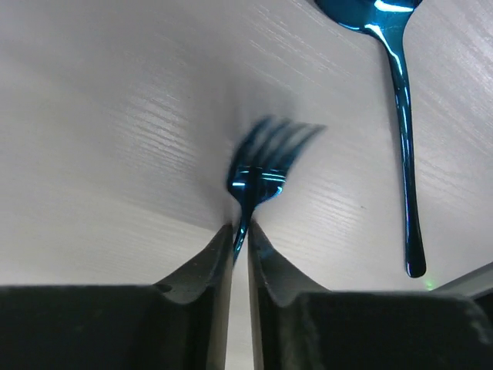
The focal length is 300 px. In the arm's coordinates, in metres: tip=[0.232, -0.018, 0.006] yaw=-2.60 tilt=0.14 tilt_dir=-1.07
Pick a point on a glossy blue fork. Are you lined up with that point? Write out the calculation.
Glossy blue fork: at (261, 173)
Going straight down, the gripper lands at: (238, 228)
Error right in the picture: about 0.009 m
Error up in the picture: about 0.037 m
Picture right, in the arm's axes = (cos(yaw), sin(yaw)) = (cos(-2.60), sin(-2.60)) = (-0.857, -0.516)
Picture up, in the arm's axes = (-sin(yaw), cos(yaw)) = (0.516, -0.857)
Move = error right * picture right + error up * picture up = 0.009 * (-0.857, -0.516) + 0.037 * (0.516, -0.857) = (0.011, -0.036) m
New position = tip + move = (0.232, -0.018) + (0.011, -0.036) = (0.243, -0.054) m
Distance to move = sqrt(0.011^2 + (-0.036)^2) = 0.038 m
Lined up (within 0.02 m)? 0.038 >= 0.02, so no
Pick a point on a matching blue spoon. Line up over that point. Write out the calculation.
Matching blue spoon: at (404, 139)
Going straight down, the gripper lands at: (238, 228)
Error right in the picture: about 0.062 m
Error up in the picture: about 0.054 m
Picture right, in the arm's axes = (cos(yaw), sin(yaw)) = (cos(-2.60), sin(-2.60)) = (-0.857, -0.516)
Picture up, in the arm's axes = (-sin(yaw), cos(yaw)) = (0.516, -0.857)
Move = error right * picture right + error up * picture up = 0.062 * (-0.857, -0.516) + 0.054 * (0.516, -0.857) = (-0.025, -0.078) m
New position = tip + move = (0.232, -0.018) + (-0.025, -0.078) = (0.207, -0.096) m
Distance to move = sqrt((-0.025)^2 + (-0.078)^2) = 0.082 m
Lined up to begin with (within 0.02 m)? 0.082 >= 0.02, so no
